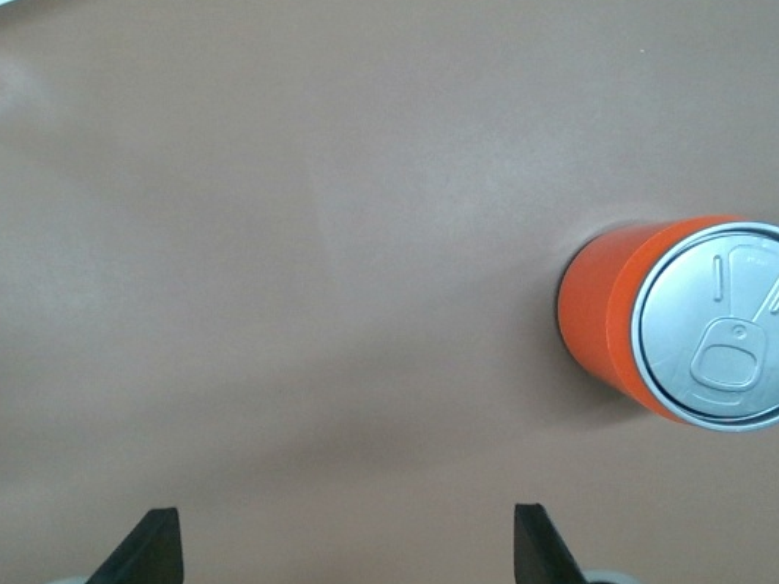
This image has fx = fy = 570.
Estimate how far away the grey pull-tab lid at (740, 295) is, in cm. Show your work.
Real size ≈ 16.2 cm
Opposite edges: (740, 223), (740, 429)
Size in the image = 429 − 223 = 206 px
Distance = focal length × real size / size in the image = 570 × 16.2 / 206 = 44.8 cm
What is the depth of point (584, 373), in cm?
65.1
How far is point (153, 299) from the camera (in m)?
0.67
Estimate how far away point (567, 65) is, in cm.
61.8
